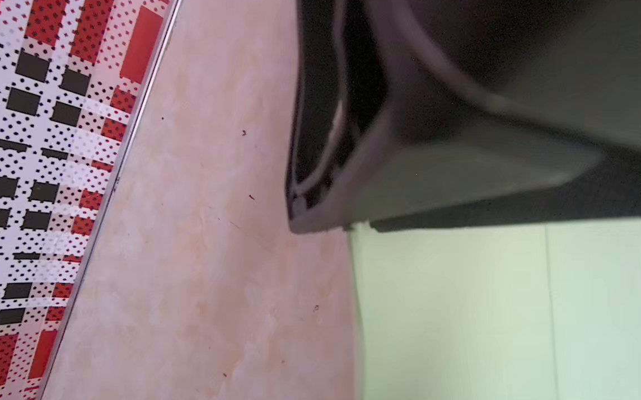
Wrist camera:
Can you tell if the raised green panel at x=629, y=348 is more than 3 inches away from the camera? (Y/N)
Y

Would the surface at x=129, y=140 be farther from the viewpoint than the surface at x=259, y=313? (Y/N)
Y

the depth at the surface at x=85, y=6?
15.3 inches

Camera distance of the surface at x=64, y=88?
15.8 inches

